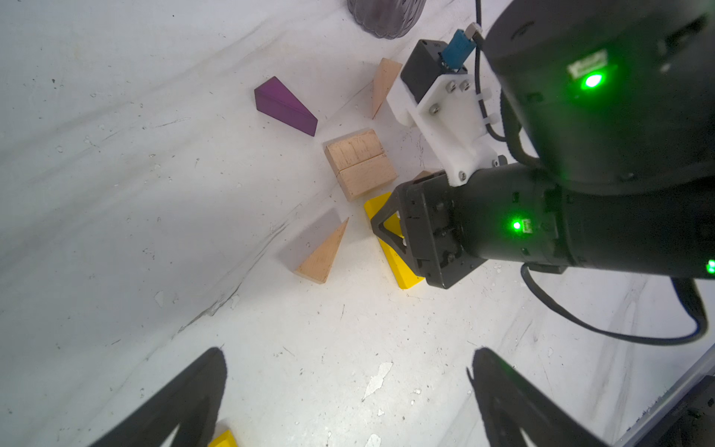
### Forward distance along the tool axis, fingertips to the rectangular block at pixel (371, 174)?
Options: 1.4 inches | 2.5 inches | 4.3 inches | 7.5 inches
7.5 inches

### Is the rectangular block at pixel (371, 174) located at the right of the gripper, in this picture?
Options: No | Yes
Yes

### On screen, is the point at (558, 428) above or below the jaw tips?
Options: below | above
below

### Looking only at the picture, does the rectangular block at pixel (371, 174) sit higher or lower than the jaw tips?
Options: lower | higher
higher

